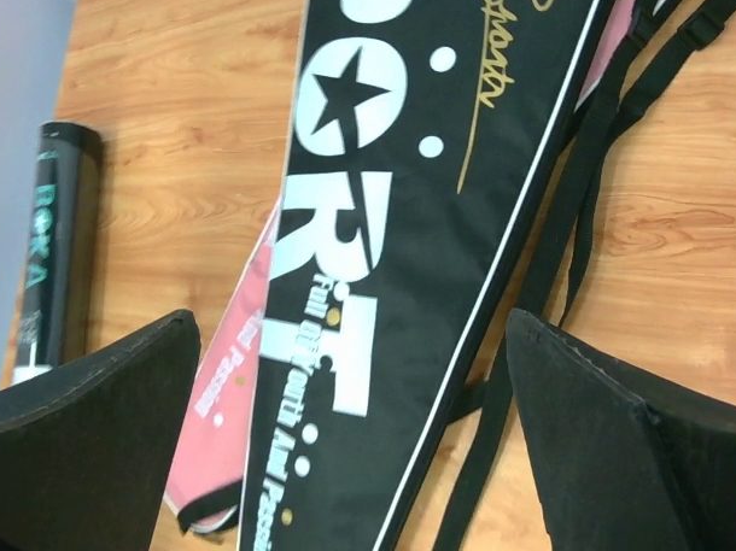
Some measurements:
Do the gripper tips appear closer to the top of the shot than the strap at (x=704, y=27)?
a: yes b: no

b: no

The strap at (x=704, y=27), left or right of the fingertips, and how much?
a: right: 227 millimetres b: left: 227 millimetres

a: right: 227 millimetres

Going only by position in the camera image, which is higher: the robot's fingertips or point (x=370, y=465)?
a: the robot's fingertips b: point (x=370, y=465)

a: the robot's fingertips

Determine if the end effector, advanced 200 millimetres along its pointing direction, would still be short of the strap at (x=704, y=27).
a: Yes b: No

a: Yes

